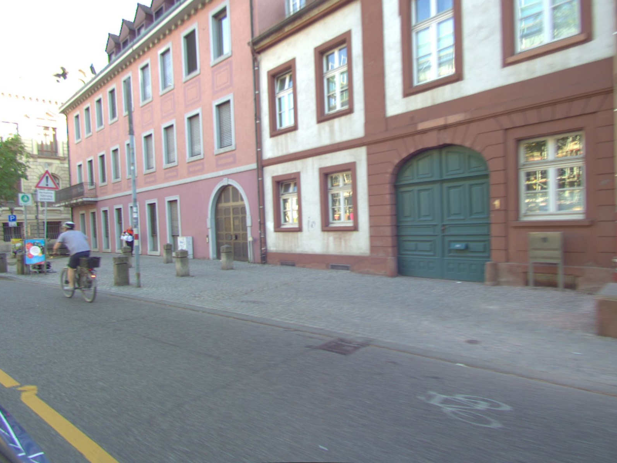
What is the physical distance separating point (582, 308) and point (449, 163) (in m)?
4.38

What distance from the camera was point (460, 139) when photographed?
8.81 meters

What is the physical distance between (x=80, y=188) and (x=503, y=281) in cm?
2728

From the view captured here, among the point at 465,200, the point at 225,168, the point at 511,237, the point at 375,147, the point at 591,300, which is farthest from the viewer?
the point at 225,168

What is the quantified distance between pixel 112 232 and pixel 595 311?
2576cm

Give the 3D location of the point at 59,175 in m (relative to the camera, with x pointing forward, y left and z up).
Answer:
(40.36, 26.10, 5.68)

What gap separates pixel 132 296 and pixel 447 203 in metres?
7.95

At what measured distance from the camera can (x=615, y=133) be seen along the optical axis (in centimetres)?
676

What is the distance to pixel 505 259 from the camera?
8197 mm

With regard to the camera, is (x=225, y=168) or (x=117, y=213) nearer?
(x=225, y=168)

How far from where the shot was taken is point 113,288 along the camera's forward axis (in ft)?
34.5

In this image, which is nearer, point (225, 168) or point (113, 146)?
point (225, 168)

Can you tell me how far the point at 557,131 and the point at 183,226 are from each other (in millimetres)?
15574

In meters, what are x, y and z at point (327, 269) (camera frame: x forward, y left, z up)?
(12.02, -0.60, -1.17)

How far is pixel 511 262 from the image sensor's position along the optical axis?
813cm

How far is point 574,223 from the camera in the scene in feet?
23.8

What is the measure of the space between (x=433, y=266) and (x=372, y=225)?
6.51ft

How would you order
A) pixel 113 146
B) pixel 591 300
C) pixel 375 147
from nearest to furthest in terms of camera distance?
pixel 591 300 < pixel 375 147 < pixel 113 146

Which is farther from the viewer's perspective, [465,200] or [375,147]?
[375,147]

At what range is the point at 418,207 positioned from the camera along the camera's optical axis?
9.95 meters

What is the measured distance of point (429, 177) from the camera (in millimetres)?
9653

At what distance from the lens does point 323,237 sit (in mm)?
12125

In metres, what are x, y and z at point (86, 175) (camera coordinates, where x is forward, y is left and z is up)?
(27.90, 16.04, 3.95)
